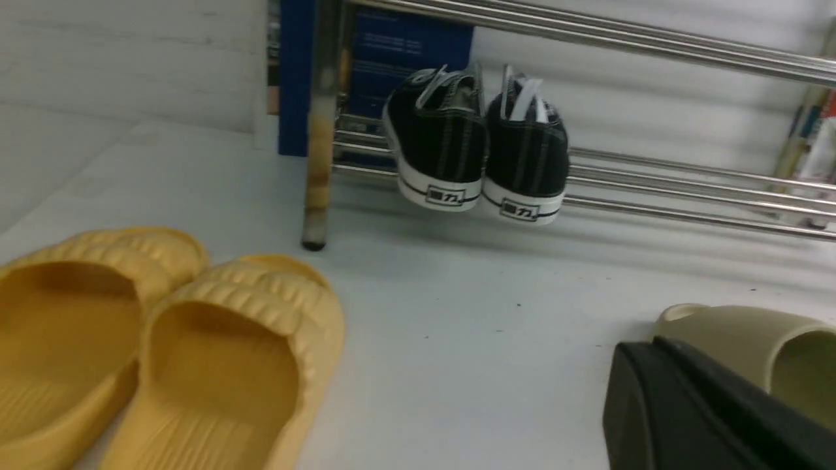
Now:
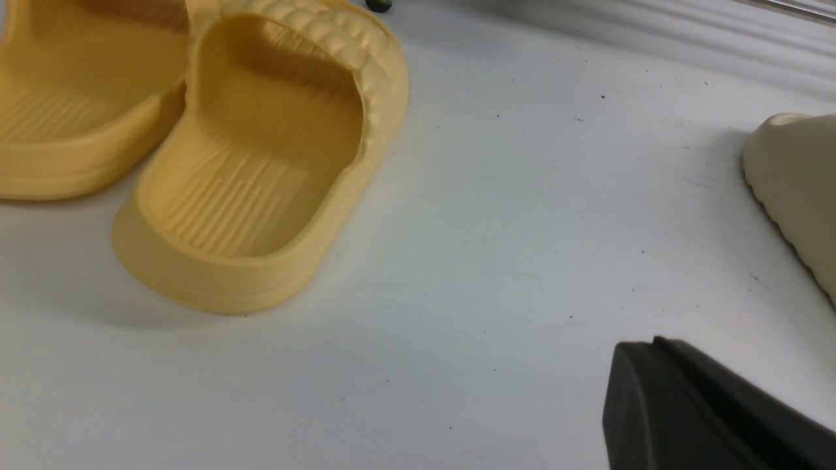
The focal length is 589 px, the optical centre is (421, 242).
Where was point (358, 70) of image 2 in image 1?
[292, 335]
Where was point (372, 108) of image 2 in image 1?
[307, 365]
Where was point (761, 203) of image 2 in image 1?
hidden
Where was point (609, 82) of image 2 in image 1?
[523, 289]
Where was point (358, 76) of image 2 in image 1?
[292, 340]
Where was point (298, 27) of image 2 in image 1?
[237, 307]
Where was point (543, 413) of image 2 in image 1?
out of view
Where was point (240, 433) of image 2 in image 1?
out of view
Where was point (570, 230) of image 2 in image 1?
[499, 447]
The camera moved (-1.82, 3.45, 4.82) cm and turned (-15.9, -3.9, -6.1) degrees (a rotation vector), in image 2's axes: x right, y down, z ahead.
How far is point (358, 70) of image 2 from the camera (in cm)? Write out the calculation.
Same point in image 1: (292, 335)
Lens distortion: small
With the camera's turn undone = (292, 335) rotated by (15.9, 3.9, 6.1) degrees = (334, 159)
Disparity in y = 159 - 70 = 89 px
Pixels from centre = 159 - 242 = -83 px
Depth = (focal length * move down - pixels from centre * move ahead) / disparity = (589 * 3.45 - (-83) * 4.82) / 89 = (2032.05 - (-400.06)) / 89 = 2432.11 / 89 = 27.3 cm
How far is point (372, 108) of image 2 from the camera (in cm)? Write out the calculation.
Same point in image 1: (307, 365)
Lens distortion: small
With the camera's turn undone = (307, 365) rotated by (15.9, 3.9, 6.1) degrees = (346, 189)
Disparity in y = 189 - 108 = 81 px
Pixels from centre = 189 - 242 = -53 px
Depth = (focal length * move down - pixels from centre * move ahead) / disparity = (589 * 3.45 - (-53) * 4.82) / 81 = (2032.05 - (-255.46)) / 81 = 2287.51 / 81 = 28.2 cm
